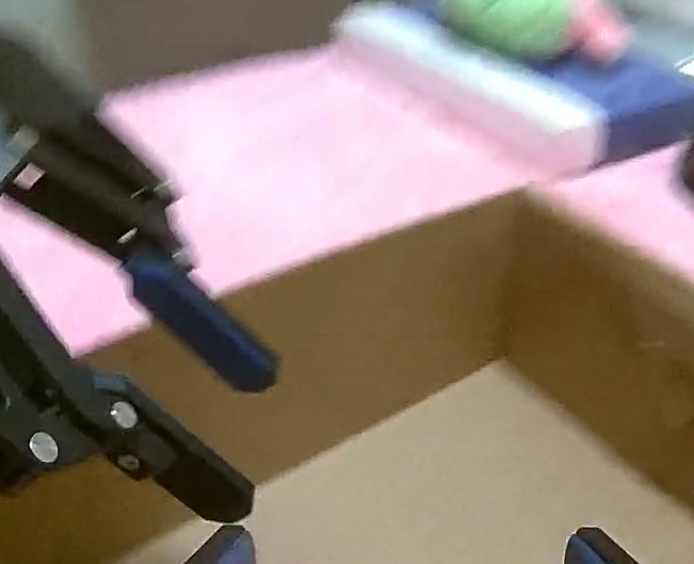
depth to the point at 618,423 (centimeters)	41
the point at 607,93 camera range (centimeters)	76
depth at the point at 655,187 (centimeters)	71
